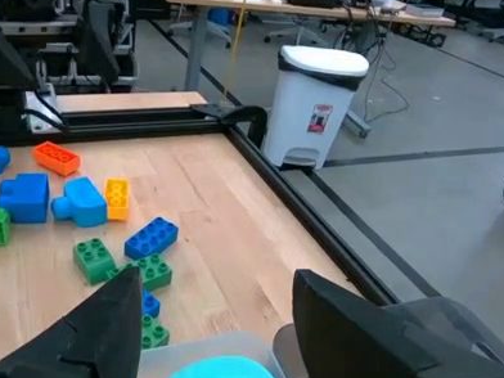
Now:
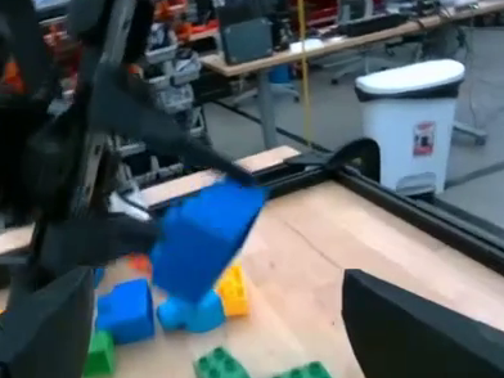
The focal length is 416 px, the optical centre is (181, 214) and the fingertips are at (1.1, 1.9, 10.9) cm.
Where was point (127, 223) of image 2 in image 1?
[40, 123]
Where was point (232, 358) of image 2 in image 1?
[105, 248]
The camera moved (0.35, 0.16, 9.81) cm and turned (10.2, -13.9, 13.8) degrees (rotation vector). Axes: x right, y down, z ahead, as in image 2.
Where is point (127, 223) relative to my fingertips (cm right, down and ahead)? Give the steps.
Match in image 1: (40, 123)
Lens distortion: too large to triangulate
Estimated depth ≈ 20.1 cm
Right of the camera = (x − centre x) × depth ÷ focal length = (127 − 181) × 20.1 ÷ 416 = -2.6 cm
Down from the camera = (y − centre y) × depth ÷ focal length = (223 − 214) × 20.1 ÷ 416 = 0.4 cm
From the fingertips = (right, down, depth) − fingertips = (-2.6, 0.4, 20.1) − (1.1, 1.9, 10.9) = (-3.7, -1.5, 9.2) cm
Between the fingers? no
